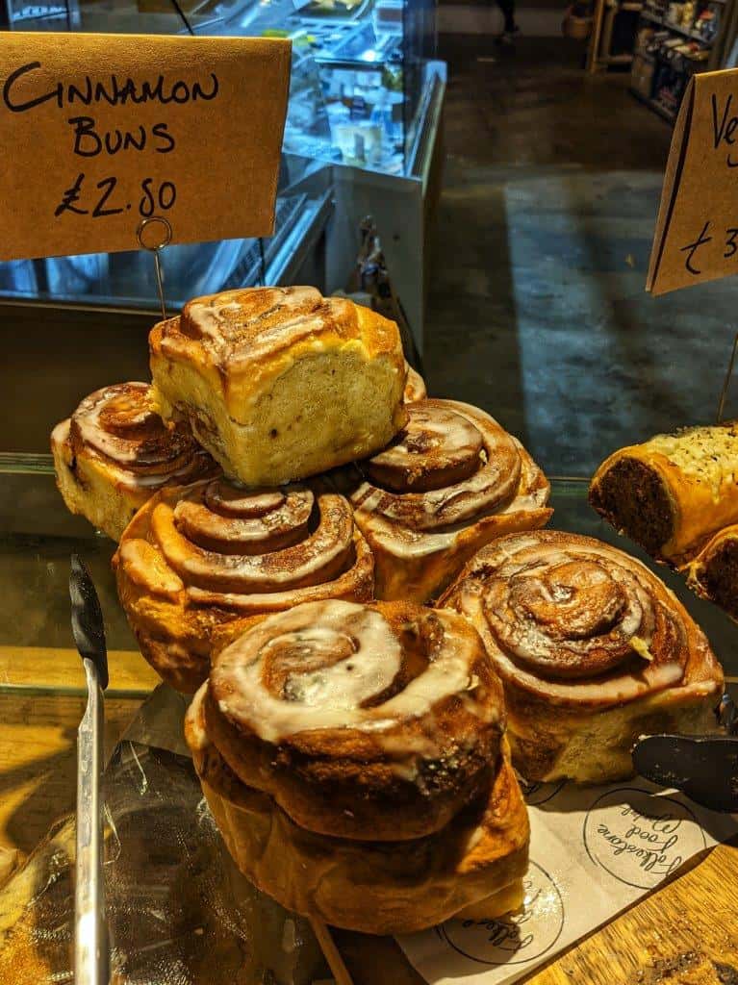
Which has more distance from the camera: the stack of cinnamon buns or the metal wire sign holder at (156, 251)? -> metal wire sign holder
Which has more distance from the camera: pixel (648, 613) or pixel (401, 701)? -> pixel (648, 613)
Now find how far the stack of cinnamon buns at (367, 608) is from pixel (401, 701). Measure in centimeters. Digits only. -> 4.8
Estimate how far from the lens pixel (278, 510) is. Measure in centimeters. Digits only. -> 44.9
